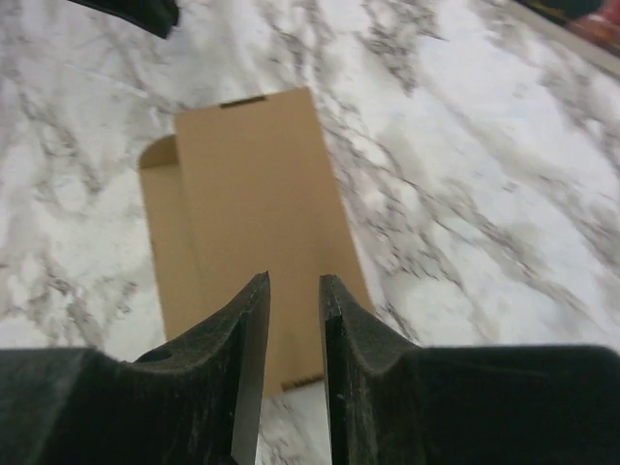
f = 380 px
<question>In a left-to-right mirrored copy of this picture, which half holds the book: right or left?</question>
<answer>Left.</answer>
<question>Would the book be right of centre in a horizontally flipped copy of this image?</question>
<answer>No.</answer>
